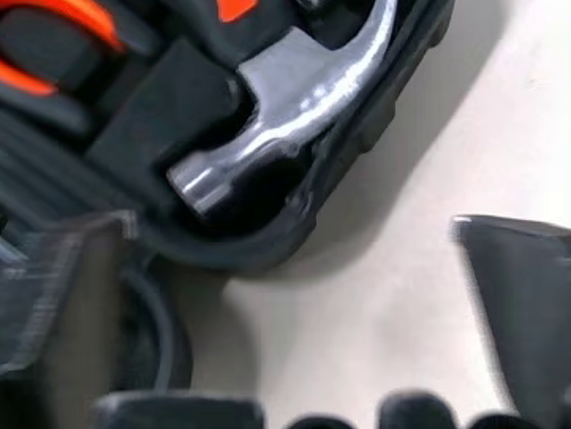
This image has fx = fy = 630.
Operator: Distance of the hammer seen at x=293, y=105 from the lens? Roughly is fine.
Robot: around 19 cm
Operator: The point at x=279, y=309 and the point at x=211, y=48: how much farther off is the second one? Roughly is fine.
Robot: around 3 cm
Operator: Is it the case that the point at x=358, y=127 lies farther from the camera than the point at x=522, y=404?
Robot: yep
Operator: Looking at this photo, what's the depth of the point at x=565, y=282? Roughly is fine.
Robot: around 8 cm
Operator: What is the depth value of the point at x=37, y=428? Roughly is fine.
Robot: around 8 cm
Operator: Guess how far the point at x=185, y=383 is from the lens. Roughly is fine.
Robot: around 16 cm
